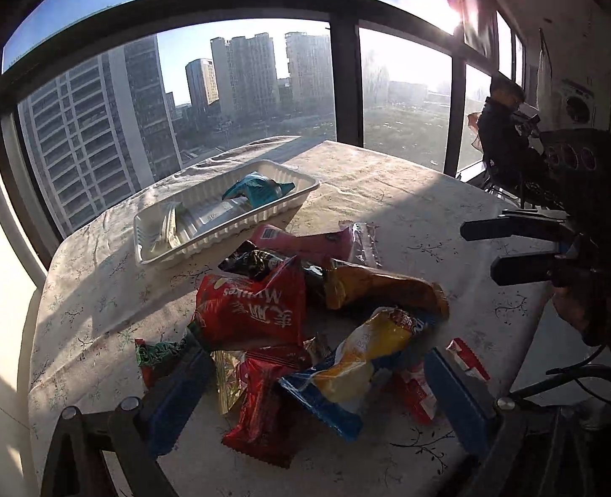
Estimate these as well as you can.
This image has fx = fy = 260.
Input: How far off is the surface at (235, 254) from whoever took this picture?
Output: The surface at (235, 254) sits about 26.1cm away.
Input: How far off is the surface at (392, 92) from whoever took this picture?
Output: The surface at (392, 92) sits about 103.3cm away.
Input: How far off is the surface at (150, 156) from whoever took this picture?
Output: The surface at (150, 156) sits about 63.3cm away.
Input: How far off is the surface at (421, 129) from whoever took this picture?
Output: The surface at (421, 129) sits about 131.1cm away.
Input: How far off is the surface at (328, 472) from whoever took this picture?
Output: The surface at (328, 472) sits about 11.3cm away.
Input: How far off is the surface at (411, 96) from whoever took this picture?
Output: The surface at (411, 96) sits about 113.4cm away.
